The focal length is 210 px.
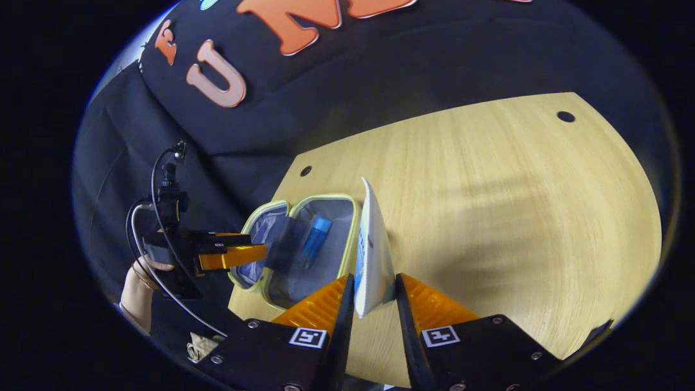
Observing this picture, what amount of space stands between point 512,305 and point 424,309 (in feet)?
0.788

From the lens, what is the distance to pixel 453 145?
42.4 cm

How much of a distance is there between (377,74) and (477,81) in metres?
0.259

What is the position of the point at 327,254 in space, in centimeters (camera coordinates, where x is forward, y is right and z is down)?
(43.2, -4.6, 14.8)

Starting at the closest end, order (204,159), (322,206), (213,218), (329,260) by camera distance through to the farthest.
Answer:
(329,260)
(322,206)
(204,159)
(213,218)

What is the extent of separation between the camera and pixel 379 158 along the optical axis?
55.1 cm

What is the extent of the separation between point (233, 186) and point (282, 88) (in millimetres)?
715

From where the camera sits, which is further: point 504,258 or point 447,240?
point 447,240

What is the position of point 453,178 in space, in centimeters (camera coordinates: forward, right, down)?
(37.6, 21.6, -3.8)

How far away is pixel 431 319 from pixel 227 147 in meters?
1.012

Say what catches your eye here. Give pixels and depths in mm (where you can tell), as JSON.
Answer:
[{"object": "flat white sachet", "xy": [372, 253]}, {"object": "blue bottle", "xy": [313, 241], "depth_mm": 455}, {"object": "open suitcase", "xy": [343, 205], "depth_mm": 446}]

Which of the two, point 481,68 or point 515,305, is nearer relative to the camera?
point 515,305

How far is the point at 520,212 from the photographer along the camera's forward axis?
25.1 centimetres

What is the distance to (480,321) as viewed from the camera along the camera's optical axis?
2.29 inches

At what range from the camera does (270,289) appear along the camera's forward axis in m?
0.381

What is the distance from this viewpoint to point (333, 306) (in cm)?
9.8

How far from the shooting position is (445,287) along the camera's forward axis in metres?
0.265

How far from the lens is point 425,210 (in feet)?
1.234
